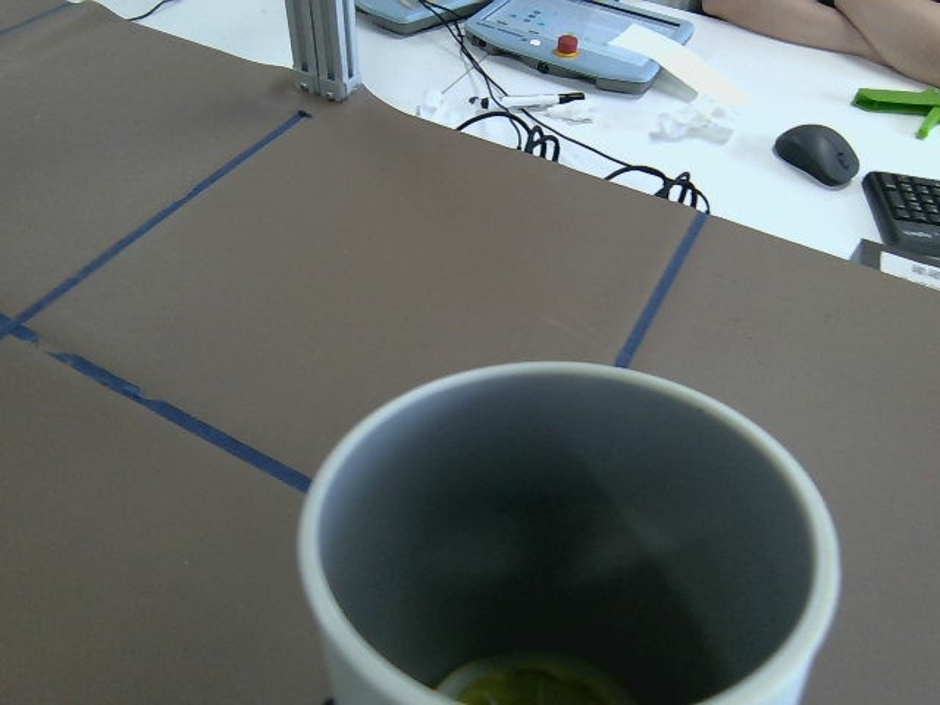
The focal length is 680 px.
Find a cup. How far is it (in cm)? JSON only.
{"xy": [560, 532], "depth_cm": 16.8}
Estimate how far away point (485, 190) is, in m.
0.619
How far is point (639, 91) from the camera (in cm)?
93.5
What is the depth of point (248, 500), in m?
0.405
